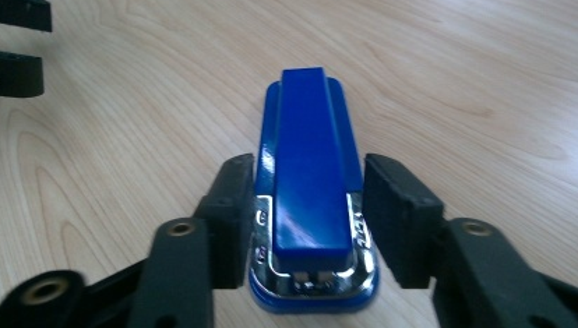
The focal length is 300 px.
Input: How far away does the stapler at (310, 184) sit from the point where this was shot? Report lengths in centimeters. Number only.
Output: 10.9
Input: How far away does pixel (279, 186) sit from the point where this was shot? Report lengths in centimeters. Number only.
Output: 9.9
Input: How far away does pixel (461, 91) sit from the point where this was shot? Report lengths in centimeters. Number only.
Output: 19.4
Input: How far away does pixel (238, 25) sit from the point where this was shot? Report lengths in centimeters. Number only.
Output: 25.0
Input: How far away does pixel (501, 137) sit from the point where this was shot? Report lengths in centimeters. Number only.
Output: 17.3
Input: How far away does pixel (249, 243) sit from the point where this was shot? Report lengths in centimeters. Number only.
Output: 8.4
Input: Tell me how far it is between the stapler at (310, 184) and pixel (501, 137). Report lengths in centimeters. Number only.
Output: 13.2
